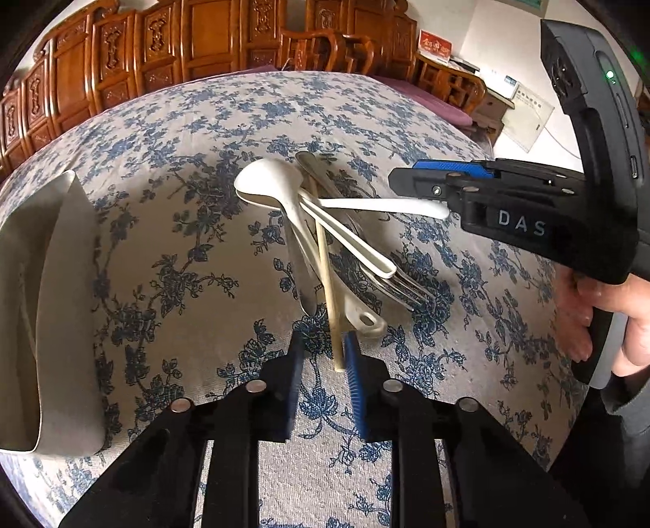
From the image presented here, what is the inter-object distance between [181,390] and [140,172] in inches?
8.61

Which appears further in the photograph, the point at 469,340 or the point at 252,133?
the point at 252,133

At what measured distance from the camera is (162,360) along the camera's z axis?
4.34 inches

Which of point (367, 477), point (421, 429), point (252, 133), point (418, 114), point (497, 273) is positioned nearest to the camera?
point (421, 429)

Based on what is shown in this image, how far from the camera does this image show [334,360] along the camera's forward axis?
0.412 feet

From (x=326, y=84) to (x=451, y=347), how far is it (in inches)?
20.66

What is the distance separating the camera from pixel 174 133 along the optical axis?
9.24 inches

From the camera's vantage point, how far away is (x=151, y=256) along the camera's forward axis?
0.142 m

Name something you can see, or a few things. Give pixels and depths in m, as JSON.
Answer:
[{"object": "pale chopstick", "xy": [329, 301], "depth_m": 0.139}, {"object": "metal fork", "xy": [402, 288], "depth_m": 0.159}]

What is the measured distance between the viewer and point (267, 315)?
13.6cm

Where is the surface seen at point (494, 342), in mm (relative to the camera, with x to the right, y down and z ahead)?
(123, 48, 147)

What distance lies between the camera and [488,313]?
160mm

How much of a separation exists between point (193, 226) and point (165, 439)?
0.486 feet

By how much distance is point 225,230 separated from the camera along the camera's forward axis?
0.163m

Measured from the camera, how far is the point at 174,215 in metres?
0.164

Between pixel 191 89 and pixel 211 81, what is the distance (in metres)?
0.068

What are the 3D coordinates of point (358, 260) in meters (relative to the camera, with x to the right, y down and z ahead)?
(0.022, -0.011, 0.166)

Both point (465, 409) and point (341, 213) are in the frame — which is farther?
point (341, 213)
